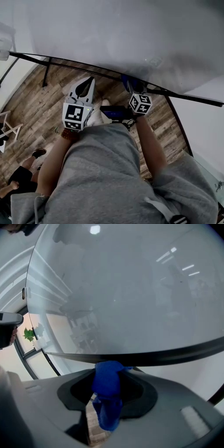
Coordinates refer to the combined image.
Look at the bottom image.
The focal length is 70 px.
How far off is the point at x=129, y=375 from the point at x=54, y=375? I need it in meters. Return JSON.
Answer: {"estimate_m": 1.705}
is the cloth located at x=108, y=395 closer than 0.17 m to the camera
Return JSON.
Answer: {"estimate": true}
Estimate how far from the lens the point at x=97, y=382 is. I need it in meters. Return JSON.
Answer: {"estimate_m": 0.083}
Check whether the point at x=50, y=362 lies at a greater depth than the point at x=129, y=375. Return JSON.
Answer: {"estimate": true}
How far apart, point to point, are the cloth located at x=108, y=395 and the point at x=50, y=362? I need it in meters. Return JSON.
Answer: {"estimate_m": 0.935}
